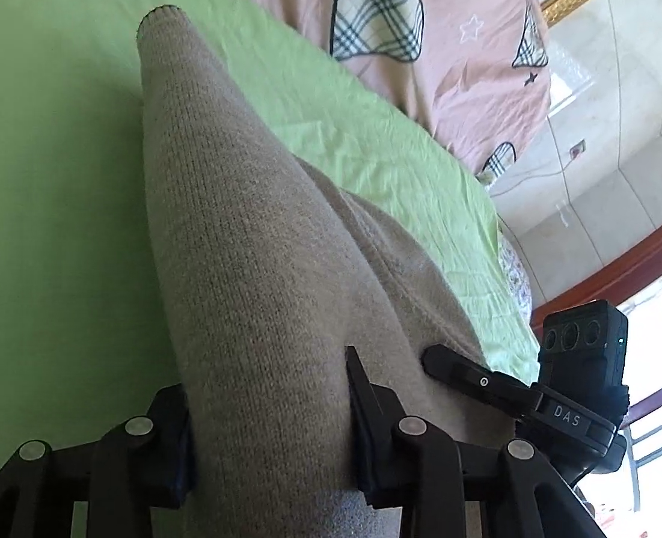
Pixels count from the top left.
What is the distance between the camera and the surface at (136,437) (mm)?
~68 mm.
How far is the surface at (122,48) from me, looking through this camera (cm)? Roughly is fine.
~20 cm.
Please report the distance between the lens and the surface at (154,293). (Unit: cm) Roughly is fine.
~16 cm.
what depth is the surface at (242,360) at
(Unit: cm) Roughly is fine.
~8 cm.
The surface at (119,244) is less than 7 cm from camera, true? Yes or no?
No.
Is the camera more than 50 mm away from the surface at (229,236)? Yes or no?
Yes.
